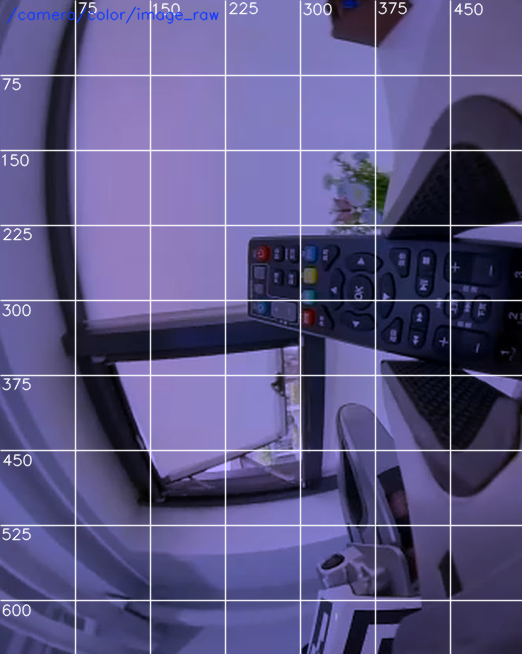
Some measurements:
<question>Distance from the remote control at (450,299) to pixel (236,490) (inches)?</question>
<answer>About 52.7 inches apart.</answer>
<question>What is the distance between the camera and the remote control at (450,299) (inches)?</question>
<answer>Roughly 3.3 inches.</answer>
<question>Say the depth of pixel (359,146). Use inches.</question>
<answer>It's roughly 26.1 inches from the lens.</answer>
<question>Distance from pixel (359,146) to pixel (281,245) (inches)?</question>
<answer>Best guess: 34.7 inches.</answer>
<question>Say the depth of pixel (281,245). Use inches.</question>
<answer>It's roughly 4.5 inches from the lens.</answer>
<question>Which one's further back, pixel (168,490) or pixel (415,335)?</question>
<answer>Pixel (168,490) is more distant.</answer>
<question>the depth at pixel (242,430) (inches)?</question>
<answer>It's 49.5 inches away.</answer>
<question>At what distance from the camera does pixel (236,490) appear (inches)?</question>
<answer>43.5 inches, roughly.</answer>
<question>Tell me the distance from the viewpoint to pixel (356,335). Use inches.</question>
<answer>About 4.2 inches from the camera.</answer>
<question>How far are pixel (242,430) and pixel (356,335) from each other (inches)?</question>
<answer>It comes to 50.6 inches.</answer>
